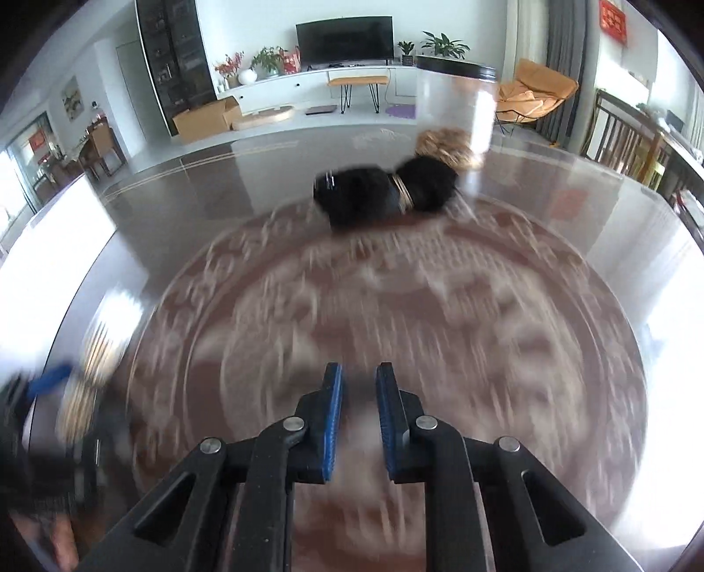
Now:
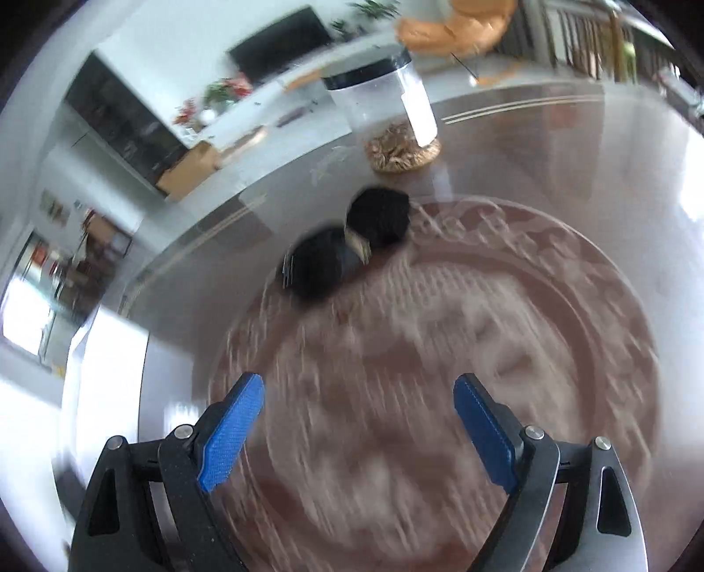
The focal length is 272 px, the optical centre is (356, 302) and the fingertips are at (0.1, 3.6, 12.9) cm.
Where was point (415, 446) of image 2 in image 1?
[423, 400]
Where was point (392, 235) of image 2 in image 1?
[435, 200]
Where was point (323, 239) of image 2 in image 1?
[377, 172]
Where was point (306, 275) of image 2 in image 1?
[352, 192]
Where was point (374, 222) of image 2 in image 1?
[425, 181]
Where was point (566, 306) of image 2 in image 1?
[579, 313]
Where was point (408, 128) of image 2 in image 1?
[465, 133]
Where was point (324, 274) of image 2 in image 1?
[372, 198]
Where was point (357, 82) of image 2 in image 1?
[447, 72]
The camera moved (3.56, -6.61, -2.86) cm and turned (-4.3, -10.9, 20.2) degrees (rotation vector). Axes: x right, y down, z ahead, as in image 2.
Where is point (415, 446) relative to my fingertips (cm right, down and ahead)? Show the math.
Match in image 1: (423, 400)
Lens distortion: too large to triangulate
Depth by eye ≈ 14.9 cm
Right of the camera ≈ 3.7 cm
Down from the camera ≈ 9.0 cm
From the fingertips = (right, down, depth) − fingertips = (3.7, 9.0, 14.9) − (0.1, 3.6, 12.9) = (3.6, 5.4, 2.0) cm
Would the fingertips close on that exact spot? no
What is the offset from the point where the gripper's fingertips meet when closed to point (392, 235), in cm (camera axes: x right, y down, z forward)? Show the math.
Match in image 1: (435, 200)
Lens distortion: too large to triangulate
Depth by eye ≈ 21.0 cm
Right of the camera ≈ 2.9 cm
Down from the camera ≈ -5.3 cm
From the fingertips = (right, down, depth) − fingertips = (2.9, -5.3, 21.0) − (0.1, 3.6, 12.9) = (2.8, -8.9, 8.1) cm
Would the fingertips close on that exact spot? no
